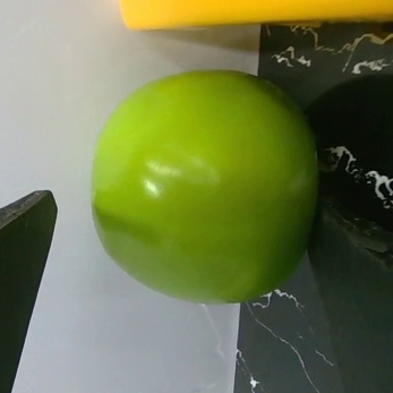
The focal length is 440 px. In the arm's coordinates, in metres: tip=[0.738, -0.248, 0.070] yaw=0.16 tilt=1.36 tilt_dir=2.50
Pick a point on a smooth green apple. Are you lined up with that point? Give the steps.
Smooth green apple: at (205, 183)
Where the gripper would land if lowered vertically: (178, 208)
Gap right in the picture ≈ 0.031 m
Gap up in the picture ≈ 0.013 m
Picture right, in the arm's axes = (cos(yaw), sin(yaw)) = (cos(0.16), sin(0.16)) = (0.987, 0.159)
Picture up, in the arm's axes = (-sin(yaw), cos(yaw)) = (-0.159, 0.987)
Move = gap right · picture right + gap up · picture up = 0.031 · (0.987, 0.159) + 0.013 · (-0.159, 0.987) = (0.029, 0.018) m
New position = tip + move = (0.738, -0.248) + (0.029, 0.018) = (0.767, -0.230) m
Length of the move = √(0.029² + 0.018²) = 0.034 m
Lined up (within 0.02 m)? 0.034 ≥ 0.02, so no
